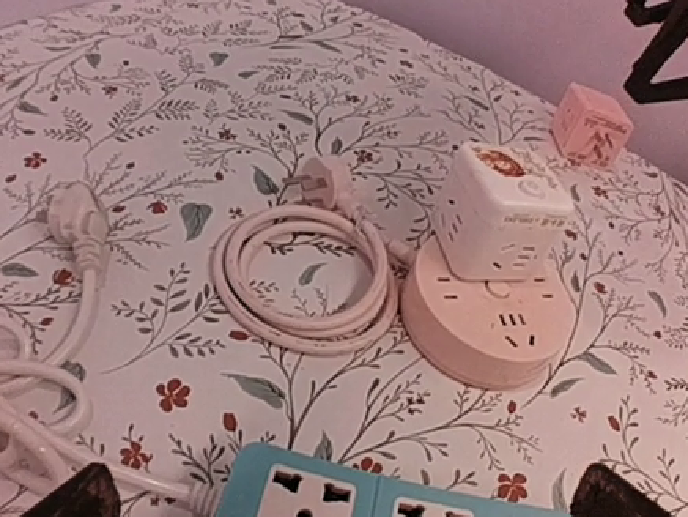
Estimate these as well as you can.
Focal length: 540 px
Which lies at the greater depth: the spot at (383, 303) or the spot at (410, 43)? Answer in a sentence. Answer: When the spot at (383, 303) and the spot at (410, 43) are compared by camera distance, the farther is the spot at (410, 43).
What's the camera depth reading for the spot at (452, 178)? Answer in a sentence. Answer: The estimated depth of the spot at (452, 178) from the camera is 29.1 centimeters.
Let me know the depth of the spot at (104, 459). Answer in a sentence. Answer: The distance between the lens and the spot at (104, 459) is 19.5 centimeters.
